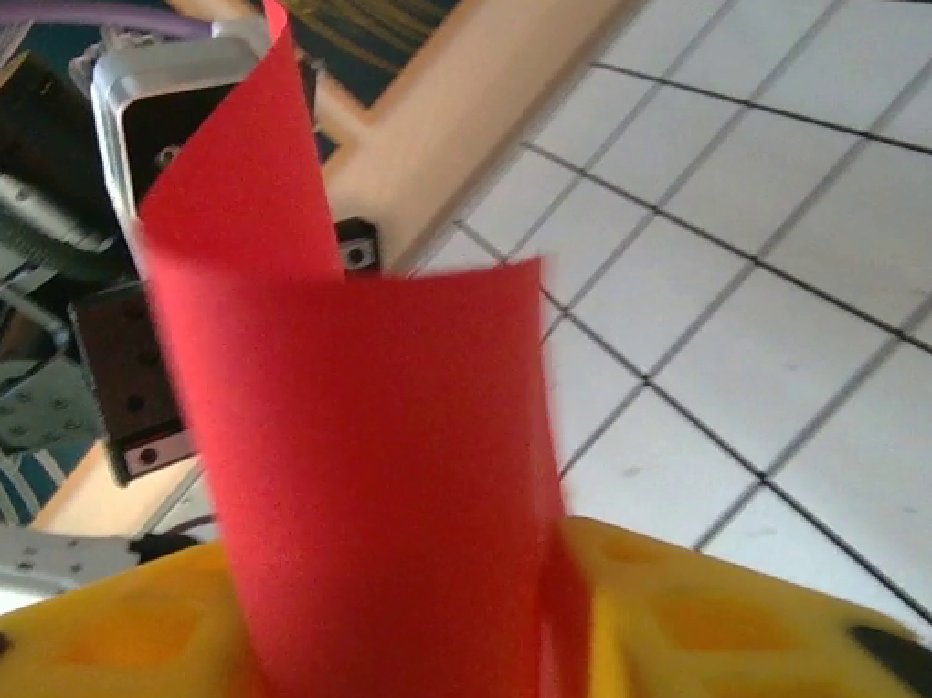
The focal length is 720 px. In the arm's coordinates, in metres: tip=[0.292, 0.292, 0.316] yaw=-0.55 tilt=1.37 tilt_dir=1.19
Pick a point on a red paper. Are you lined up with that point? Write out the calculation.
Red paper: pixel (366, 415)
Going straight down, the gripper lands: below the image
Error right in the image ≈ 0.022 m
Error up in the image ≈ -0.009 m (measured in the arm's xy plane; from this camera angle, the point appears above the landing spot)
Image right, in the arm's axes = (cos(yaw), sin(yaw)) = (cos(-0.55), sin(-0.55)) = (0.853, -0.523)
Image up, in the arm's axes = (-sin(yaw), cos(yaw)) = (0.523, 0.853)
Move = error right × image right + error up × image up = 0.022 × (0.853, -0.523) + (-0.009) × (0.523, 0.853) = (0.014, -0.019) m
Target = tip + move = (0.292, 0.292) + (0.014, -0.019) = (0.306, 0.273) m
Distance to move = √(0.014² + (-0.019)²) = 0.024 m
Lined up (within 0.02 m)? 0.024 ≥ 0.02, so no
